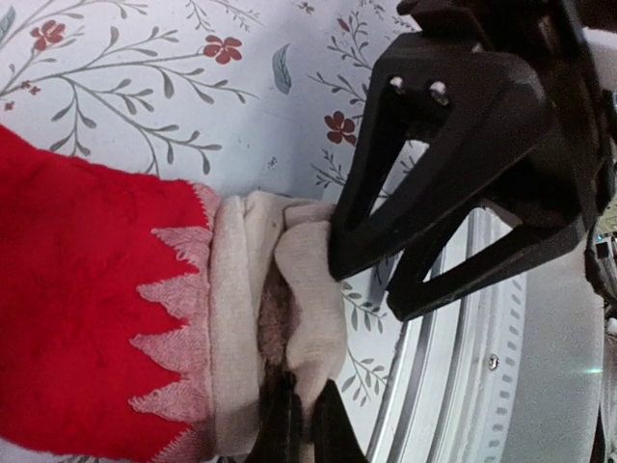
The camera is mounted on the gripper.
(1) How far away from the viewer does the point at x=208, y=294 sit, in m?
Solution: The point at x=208, y=294 sits about 0.087 m away.
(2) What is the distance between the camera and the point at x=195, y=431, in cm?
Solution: Its depth is about 7.3 cm.
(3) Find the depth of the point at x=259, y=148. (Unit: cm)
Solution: About 11.9 cm from the camera.
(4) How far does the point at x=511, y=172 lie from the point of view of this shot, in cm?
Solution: Approximately 11.0 cm.
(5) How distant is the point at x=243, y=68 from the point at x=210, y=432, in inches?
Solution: Roughly 5.2 in.
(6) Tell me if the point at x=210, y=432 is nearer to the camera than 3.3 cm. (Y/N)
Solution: N.
